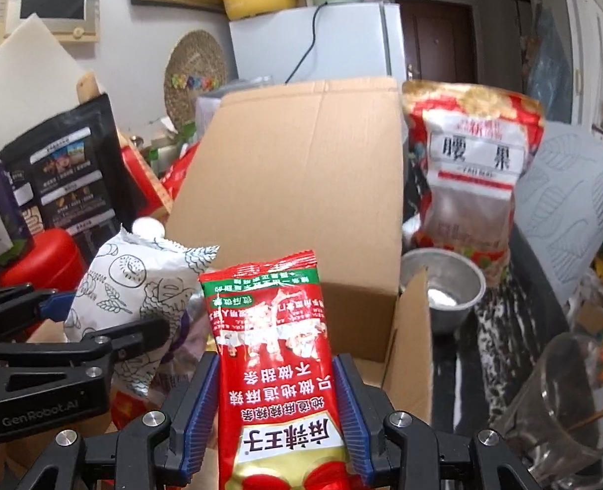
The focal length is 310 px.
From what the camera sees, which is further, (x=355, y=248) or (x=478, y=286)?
(x=478, y=286)

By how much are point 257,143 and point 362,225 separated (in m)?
0.149

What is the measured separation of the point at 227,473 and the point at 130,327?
3.52 inches

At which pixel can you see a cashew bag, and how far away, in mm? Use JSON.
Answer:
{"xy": [473, 174], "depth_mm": 285}

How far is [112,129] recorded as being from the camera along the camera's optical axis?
27.6 centimetres

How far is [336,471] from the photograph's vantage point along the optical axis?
83 millimetres

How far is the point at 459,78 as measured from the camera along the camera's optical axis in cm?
282.4

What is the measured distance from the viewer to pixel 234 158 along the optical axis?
12.27 inches

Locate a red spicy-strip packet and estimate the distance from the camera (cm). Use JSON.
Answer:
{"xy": [279, 387], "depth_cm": 10.5}

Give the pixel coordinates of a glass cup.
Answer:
(567,412)

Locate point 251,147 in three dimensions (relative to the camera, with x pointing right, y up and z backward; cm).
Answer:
(-5.1, 10.5, -31.3)

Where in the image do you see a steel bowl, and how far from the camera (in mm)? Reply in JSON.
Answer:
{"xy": [443, 288], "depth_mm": 319}

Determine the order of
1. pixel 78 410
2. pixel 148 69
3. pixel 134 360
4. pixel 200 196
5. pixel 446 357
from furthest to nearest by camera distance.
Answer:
pixel 148 69 > pixel 200 196 > pixel 446 357 > pixel 134 360 > pixel 78 410

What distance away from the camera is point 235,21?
74.8 centimetres

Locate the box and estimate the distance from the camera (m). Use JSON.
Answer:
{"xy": [299, 178], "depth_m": 0.279}

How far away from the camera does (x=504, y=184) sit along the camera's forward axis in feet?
0.897

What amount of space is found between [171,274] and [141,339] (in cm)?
4.0

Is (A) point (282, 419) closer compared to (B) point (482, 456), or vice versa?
(B) point (482, 456)

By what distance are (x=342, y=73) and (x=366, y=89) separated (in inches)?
22.42

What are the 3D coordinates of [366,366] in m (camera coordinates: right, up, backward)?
(0.061, -0.110, -0.260)

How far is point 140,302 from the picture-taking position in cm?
14.6

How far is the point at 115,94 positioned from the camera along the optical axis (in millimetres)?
511

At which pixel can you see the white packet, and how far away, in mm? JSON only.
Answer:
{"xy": [135, 298], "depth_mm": 146}
